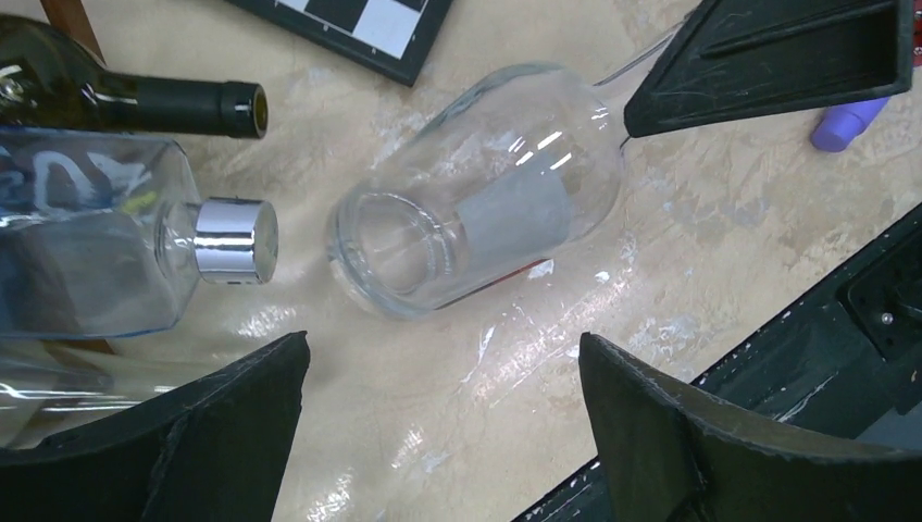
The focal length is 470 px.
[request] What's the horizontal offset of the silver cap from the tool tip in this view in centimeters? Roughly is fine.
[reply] Left 8 cm
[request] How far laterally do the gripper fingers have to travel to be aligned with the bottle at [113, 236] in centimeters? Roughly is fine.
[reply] Left 11 cm
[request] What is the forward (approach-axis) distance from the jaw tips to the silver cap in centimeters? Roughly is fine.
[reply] 5 cm
